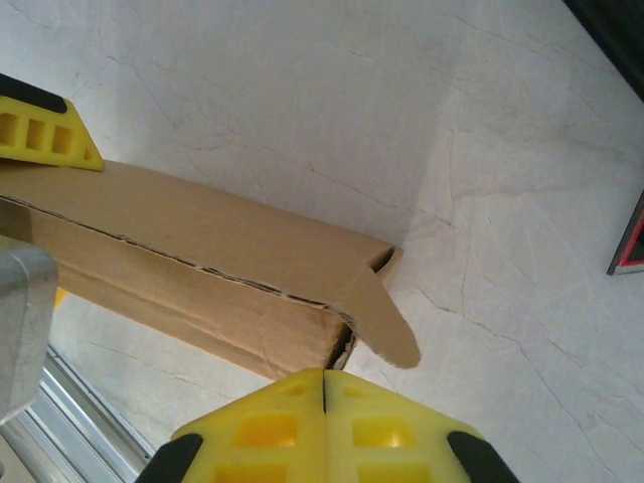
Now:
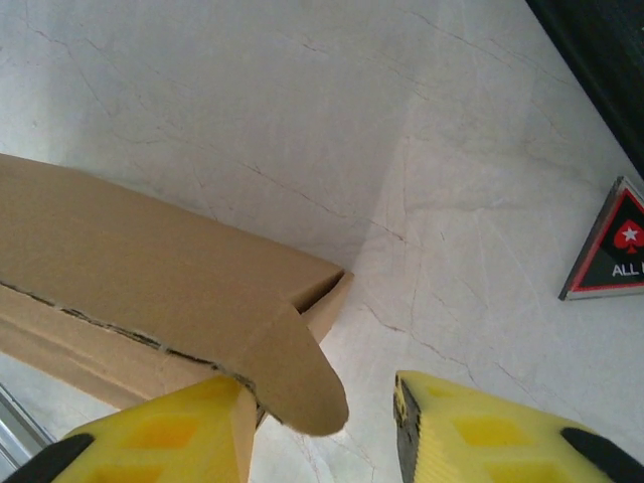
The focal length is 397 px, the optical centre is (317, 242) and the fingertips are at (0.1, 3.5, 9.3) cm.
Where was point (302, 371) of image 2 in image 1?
[385, 316]
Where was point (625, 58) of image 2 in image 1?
out of view
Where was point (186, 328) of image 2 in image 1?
[296, 281]
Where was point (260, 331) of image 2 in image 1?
[350, 284]
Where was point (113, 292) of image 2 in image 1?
[232, 256]
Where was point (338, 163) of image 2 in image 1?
[387, 157]
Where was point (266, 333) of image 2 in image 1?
[355, 286]
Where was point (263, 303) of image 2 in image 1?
[347, 264]
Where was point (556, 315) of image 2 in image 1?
[606, 290]
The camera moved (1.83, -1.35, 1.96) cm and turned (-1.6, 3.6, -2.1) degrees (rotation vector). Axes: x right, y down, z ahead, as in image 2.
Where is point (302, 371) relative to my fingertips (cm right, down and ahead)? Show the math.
Match in image 1: (385, 316)
Lens distortion: small
Corrected for the turn = (385, 316) rotated by (1.6, -3.6, 2.1) degrees = (357, 306)
Shift in y = 306 - 371 = -65 px
Pixels from centre = 306 - 242 = 64 px
Depth = (focal length · move down - pixels from centre · move ahead) / shift = (397 · (-1.35) - 64 · 1.96) / (-65) = (-535.95 - 125.44) / (-65) = -661.39 / (-65) = 10.2 cm
Right of the camera = (x - centre x) · depth / focal length = (302 - 317) · 10.2 / 397 = -0.4 cm
Down from the camera = (y - centre y) · depth / focal length = (371 - 242) · 10.2 / 397 = 3.3 cm
Offset = (right, down, depth) - fingertips = (-0.4, 3.3, 10.2) - (0.1, 3.5, 9.3) = (-0.5, -0.2, 0.9) cm
Is that point where the fingertips would close? maybe
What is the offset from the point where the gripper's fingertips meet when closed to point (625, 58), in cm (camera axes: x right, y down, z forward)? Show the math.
Match in image 1: out of view, so can't triangulate
Depth by eye ≈ 17.1 cm
Right of the camera ≈ 13.4 cm
Down from the camera ≈ -8.0 cm
Offset = (right, down, depth) - fingertips = (13.4, -8.0, 17.1) - (0.1, 3.5, 9.3) = (13.3, -11.5, 7.8) cm
Is that point where the fingertips would close? no
